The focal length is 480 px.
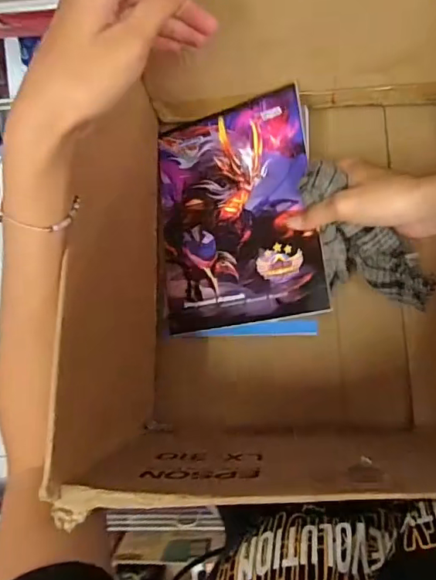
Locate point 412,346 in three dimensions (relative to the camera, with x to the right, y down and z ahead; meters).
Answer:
(0.187, 0.054, 0.452)

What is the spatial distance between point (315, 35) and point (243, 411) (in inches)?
13.79

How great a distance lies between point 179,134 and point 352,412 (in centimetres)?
32.4

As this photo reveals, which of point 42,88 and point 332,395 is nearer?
point 42,88

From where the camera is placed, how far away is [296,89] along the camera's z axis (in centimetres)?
42.4

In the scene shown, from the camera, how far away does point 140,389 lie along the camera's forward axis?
0.426 metres

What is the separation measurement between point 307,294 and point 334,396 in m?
0.116

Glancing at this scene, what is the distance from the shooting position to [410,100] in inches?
17.79

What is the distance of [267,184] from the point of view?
438 mm

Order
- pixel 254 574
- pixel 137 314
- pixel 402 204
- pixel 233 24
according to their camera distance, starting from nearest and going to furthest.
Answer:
pixel 254 574 → pixel 402 204 → pixel 233 24 → pixel 137 314

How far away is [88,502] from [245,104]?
354 mm

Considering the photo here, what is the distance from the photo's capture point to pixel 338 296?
0.472 meters

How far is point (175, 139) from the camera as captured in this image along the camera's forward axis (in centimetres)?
49.7

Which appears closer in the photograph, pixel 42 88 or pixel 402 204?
pixel 42 88

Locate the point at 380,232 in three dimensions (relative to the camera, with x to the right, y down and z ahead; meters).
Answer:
(0.136, -0.048, 0.389)

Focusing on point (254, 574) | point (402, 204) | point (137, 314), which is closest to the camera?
point (254, 574)

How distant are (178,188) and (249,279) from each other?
124 mm

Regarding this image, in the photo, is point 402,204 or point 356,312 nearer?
point 402,204

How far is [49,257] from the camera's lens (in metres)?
0.285

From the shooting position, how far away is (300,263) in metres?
0.416

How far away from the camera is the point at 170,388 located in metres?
0.480

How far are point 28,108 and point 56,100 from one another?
0.014 metres

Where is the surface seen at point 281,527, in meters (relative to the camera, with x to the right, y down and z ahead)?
(0.036, 0.131, 0.277)
